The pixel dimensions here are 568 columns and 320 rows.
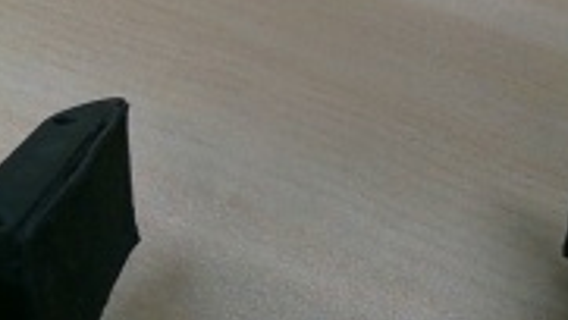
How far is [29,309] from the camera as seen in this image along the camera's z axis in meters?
0.066

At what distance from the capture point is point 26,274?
0.212 ft

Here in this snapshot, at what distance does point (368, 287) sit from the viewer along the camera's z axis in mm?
111

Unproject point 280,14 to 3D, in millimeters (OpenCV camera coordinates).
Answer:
(-1, -30, 138)

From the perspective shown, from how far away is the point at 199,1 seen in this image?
0.140m

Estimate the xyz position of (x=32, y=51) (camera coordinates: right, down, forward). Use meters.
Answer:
(-0.050, -0.022, 0.136)

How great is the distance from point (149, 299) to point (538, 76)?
82 mm

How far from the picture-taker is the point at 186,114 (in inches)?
5.01

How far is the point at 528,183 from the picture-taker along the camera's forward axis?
11.9cm

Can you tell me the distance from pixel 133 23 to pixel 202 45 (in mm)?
16

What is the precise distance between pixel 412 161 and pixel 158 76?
51 mm

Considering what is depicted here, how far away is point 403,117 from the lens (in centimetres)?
12.6

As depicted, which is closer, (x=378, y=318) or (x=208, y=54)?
(x=378, y=318)

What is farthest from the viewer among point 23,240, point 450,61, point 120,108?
point 450,61

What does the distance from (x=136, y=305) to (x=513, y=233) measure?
63mm

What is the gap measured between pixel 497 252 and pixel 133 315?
59 mm

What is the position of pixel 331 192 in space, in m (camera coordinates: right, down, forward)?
(0.008, 0.006, 0.119)

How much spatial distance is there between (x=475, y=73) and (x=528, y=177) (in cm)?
2.3

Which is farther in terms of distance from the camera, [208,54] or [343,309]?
[208,54]

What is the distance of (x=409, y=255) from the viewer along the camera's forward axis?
0.113 m

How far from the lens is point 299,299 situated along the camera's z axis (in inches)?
4.36

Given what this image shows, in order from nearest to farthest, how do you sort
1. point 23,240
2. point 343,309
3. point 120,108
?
point 23,240 < point 120,108 < point 343,309
